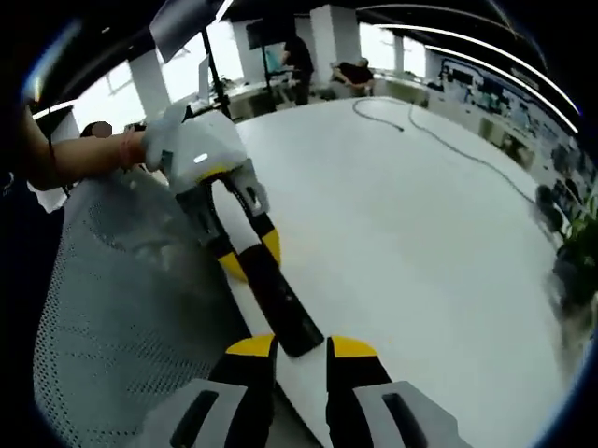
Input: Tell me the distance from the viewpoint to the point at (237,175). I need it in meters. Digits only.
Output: 0.194
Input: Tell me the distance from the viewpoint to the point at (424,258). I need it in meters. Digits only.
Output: 0.232
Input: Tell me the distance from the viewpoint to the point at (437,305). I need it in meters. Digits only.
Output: 0.188
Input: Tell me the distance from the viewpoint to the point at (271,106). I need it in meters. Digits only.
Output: 1.622
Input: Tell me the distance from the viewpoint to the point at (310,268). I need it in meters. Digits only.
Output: 0.245
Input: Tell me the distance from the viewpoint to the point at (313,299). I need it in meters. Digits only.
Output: 0.219
